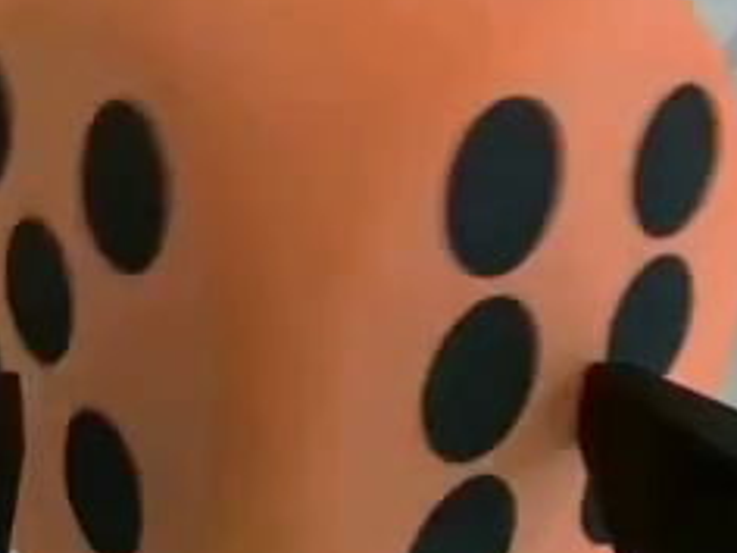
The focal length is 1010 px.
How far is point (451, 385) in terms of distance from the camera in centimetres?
9.3

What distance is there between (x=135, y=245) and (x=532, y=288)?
0.122 feet

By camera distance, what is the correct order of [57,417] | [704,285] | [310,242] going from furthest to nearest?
[704,285]
[57,417]
[310,242]

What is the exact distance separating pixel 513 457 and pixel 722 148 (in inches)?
1.68

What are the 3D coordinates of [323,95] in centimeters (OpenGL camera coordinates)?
(-0.4, 1.5, -8.2)

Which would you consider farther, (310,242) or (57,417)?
(57,417)

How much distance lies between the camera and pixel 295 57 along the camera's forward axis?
83 mm

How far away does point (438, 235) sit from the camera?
8.7 cm

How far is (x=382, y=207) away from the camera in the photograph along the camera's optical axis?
83mm

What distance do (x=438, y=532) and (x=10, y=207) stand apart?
5.6 centimetres

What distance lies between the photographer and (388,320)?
0.281 ft

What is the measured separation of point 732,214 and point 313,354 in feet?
0.205

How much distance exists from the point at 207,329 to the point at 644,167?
4.9cm

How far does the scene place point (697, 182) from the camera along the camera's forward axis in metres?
0.116

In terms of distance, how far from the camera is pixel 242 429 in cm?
8.4

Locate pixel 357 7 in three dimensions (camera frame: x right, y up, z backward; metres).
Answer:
(-0.001, 0.023, -0.088)

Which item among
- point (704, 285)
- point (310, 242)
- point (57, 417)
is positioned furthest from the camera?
point (704, 285)

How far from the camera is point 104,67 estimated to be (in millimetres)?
90

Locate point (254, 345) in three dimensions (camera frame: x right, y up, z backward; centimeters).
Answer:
(-0.9, -0.6, -8.2)

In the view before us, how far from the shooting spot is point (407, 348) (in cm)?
8.8

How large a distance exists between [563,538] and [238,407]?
0.048 meters

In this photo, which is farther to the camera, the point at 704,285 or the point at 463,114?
the point at 704,285

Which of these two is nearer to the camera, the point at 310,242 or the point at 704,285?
the point at 310,242
